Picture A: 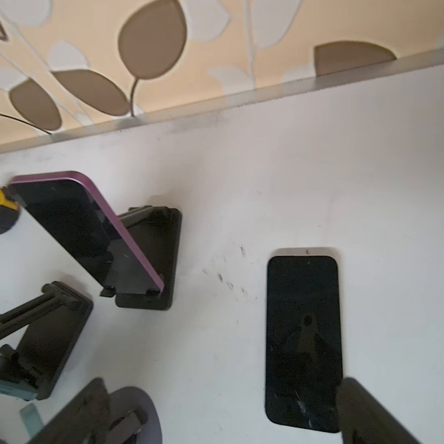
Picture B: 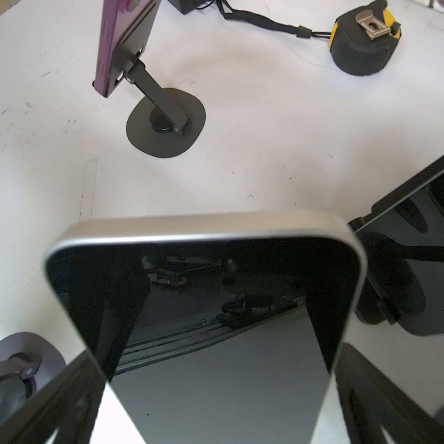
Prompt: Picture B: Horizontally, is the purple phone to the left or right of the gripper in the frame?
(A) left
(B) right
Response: A

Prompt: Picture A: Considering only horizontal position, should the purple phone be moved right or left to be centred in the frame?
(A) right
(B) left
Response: A

